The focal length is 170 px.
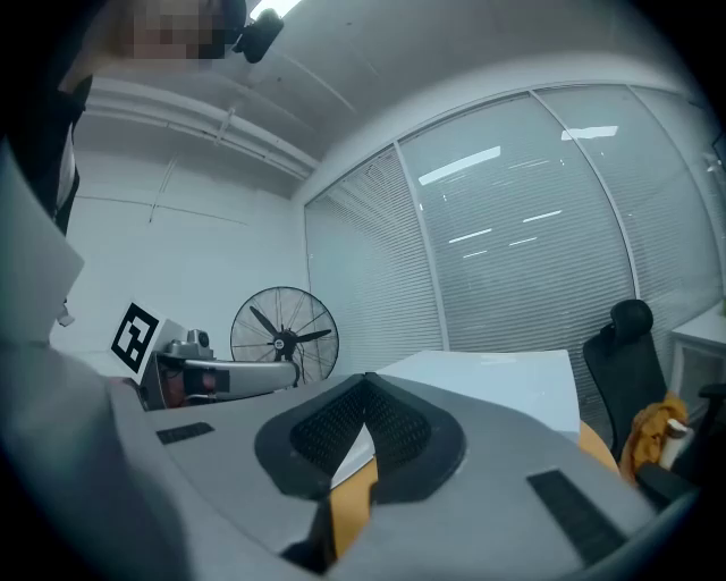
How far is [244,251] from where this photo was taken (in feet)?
4.407

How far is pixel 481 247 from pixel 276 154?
1.908m

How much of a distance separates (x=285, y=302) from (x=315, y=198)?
1084 millimetres

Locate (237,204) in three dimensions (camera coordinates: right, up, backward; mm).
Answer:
(-1238, 830, -1352)

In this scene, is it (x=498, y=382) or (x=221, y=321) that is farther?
(x=221, y=321)

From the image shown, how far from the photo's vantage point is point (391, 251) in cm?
106.7

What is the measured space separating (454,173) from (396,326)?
39.03 inches

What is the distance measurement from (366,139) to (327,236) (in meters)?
0.938

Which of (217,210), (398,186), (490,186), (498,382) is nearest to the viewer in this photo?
(498,382)

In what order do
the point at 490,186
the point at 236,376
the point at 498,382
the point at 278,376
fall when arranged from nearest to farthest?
the point at 236,376 < the point at 278,376 < the point at 498,382 < the point at 490,186

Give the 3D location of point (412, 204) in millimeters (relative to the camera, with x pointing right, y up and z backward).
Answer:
(299, 530, -988)

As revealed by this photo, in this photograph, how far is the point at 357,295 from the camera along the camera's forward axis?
1215 millimetres

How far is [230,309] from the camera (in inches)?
45.81

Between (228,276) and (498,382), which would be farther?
(228,276)

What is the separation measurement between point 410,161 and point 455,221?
55.8cm

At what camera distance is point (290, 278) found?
1.610m

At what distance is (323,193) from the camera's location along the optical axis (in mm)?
1490

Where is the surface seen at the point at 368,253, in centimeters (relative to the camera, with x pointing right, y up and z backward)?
(2.5, 25.0, -117.2)

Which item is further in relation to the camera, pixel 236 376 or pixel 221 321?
pixel 221 321

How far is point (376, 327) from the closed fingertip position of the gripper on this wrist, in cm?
103.3

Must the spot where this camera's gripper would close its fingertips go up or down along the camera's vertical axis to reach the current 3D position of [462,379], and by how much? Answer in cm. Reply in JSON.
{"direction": "down", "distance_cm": 13.4}

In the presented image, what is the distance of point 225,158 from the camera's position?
4.250 feet

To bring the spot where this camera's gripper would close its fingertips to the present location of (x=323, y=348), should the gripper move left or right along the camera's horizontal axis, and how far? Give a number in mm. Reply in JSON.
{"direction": "left", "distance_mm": 278}

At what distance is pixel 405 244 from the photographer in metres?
1.013

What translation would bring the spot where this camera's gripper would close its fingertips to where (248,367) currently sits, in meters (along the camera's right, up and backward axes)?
(-0.095, -0.016, -0.021)

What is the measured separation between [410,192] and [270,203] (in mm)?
1494

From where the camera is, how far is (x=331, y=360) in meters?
1.135
